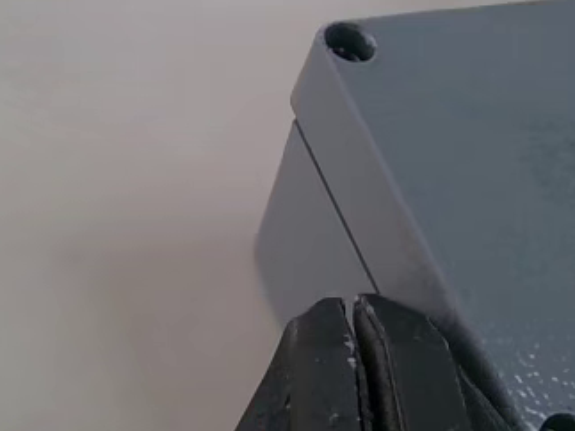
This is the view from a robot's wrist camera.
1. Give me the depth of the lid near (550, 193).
0.102 m
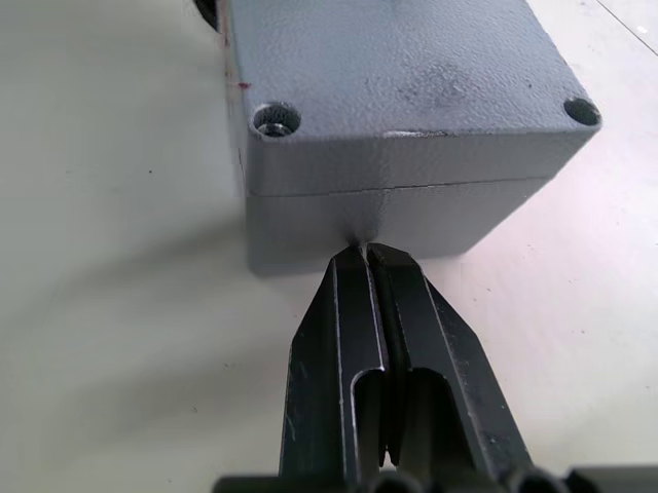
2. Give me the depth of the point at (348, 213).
0.086 m
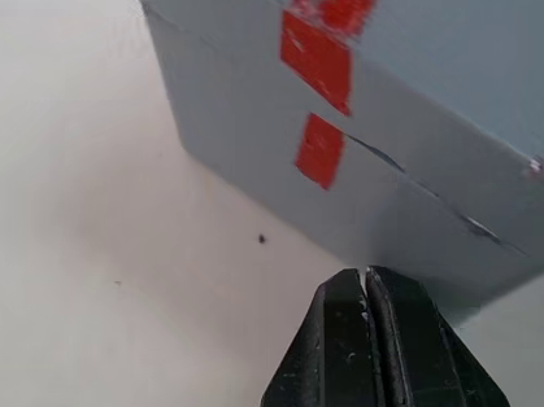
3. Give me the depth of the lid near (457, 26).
0.064 m
